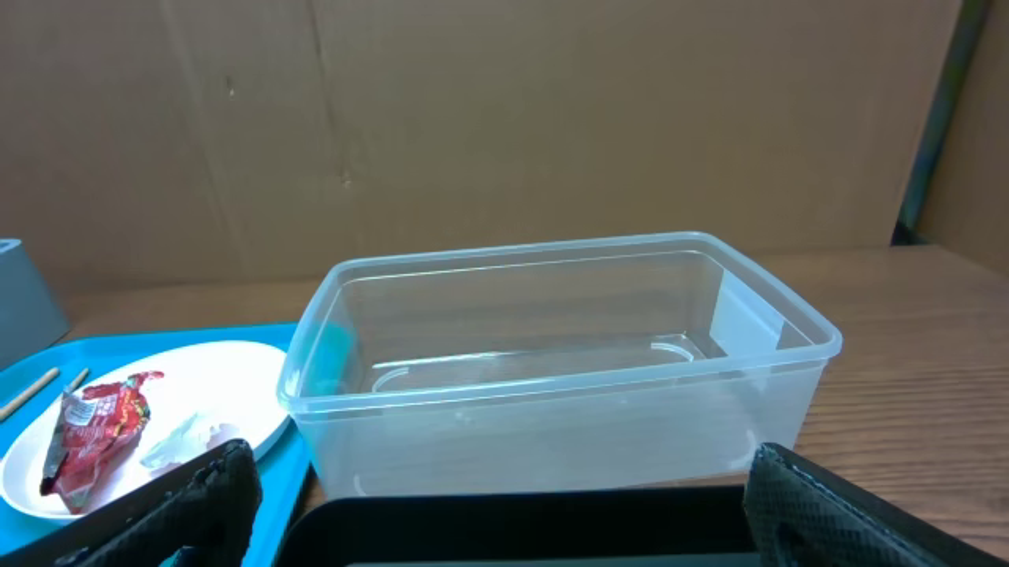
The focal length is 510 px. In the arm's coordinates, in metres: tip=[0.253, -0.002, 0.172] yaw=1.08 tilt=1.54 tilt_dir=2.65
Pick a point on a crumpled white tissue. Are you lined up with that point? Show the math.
Crumpled white tissue: pixel (180, 441)
Spot straight below the gripper: below the picture
Offset right in the picture ≈ -0.238 m
Offset up in the picture ≈ 0.202 m
Picture right, in the arm's axes = (cos(yaw), sin(yaw)) = (cos(1.08), sin(1.08)) = (0.471, 0.882)
Picture up, in the arm's axes = (-sin(yaw), cos(yaw)) = (-0.882, 0.471)
Move = offset right · picture right + offset up · picture up = -0.238 · (0.471, 0.882) + 0.202 · (-0.882, 0.471) = (-0.290, -0.115) m
Goal = tip + move = (0.253, -0.002) + (-0.290, -0.115) = (-0.037, -0.117) m
Distance to move = √((-0.290)² + (-0.115)²) = 0.312 m
Lined up (within 0.02 m)? 0.312 ≥ 0.02, so no
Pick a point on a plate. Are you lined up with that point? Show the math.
Plate: pixel (237, 378)
Spot straight below the gripper: below the picture
Offset right in the picture ≈ -0.226 m
Offset up in the picture ≈ 0.267 m
Picture right, in the arm's axes = (cos(yaw), sin(yaw)) = (cos(1.08), sin(1.08)) = (0.471, 0.882)
Picture up, in the arm's axes = (-sin(yaw), cos(yaw)) = (-0.882, 0.471)
Move = offset right · picture right + offset up · picture up = -0.226 · (0.471, 0.882) + 0.267 · (-0.882, 0.471) = (-0.342, -0.074) m
Goal = tip + move = (0.253, -0.002) + (-0.342, -0.074) = (-0.089, -0.076) m
Distance to move = √((-0.342)² + (-0.074)²) = 0.350 m
Lined up (within 0.02 m)? 0.350 ≥ 0.02, so no
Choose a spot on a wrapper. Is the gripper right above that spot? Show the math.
Wrapper: pixel (87, 426)
Spot straight below the gripper: below the picture
Offset right in the picture ≈ -0.300 m
Offset up in the picture ≈ 0.203 m
Picture right, in the arm's axes = (cos(yaw), sin(yaw)) = (cos(1.08), sin(1.08)) = (0.471, 0.882)
Picture up, in the arm's axes = (-sin(yaw), cos(yaw)) = (-0.882, 0.471)
Move = offset right · picture right + offset up · picture up = -0.300 · (0.471, 0.882) + 0.203 · (-0.882, 0.471) = (-0.320, -0.169) m
Goal = tip + move = (0.253, -0.002) + (-0.320, -0.169) = (-0.067, -0.171) m
Distance to move = √((-0.320)² + (-0.169)²) = 0.362 m
Lined up (within 0.02 m)? 0.362 ≥ 0.02, so no
